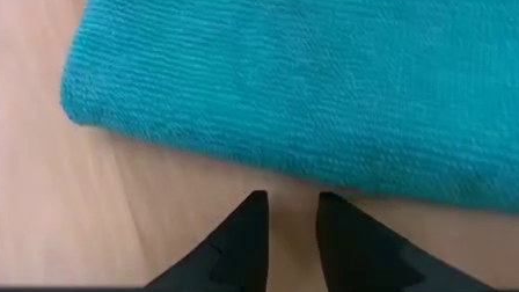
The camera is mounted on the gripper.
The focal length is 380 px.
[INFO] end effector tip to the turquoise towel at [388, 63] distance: 1.8 in
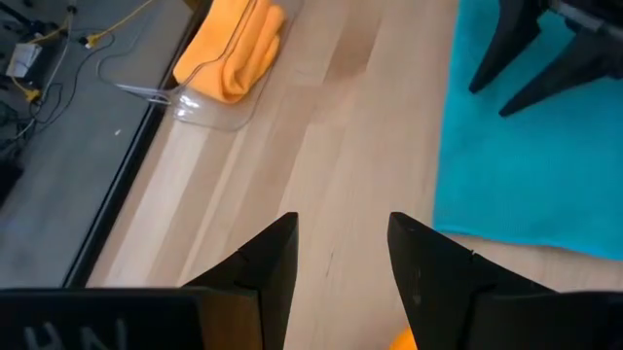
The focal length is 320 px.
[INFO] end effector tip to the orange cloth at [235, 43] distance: 14.3 in
